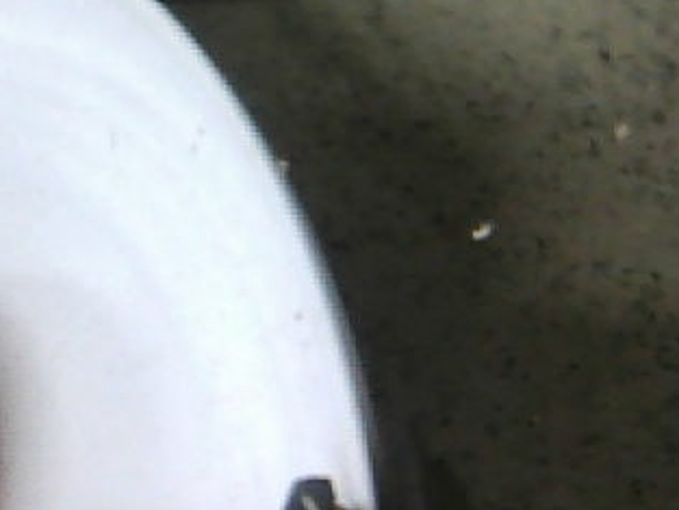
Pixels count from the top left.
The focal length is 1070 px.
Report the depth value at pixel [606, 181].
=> roughly 19.2 centimetres
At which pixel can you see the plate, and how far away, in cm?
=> [61, 313], 17.6 centimetres
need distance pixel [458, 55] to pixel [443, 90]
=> roughly 0.7 centimetres
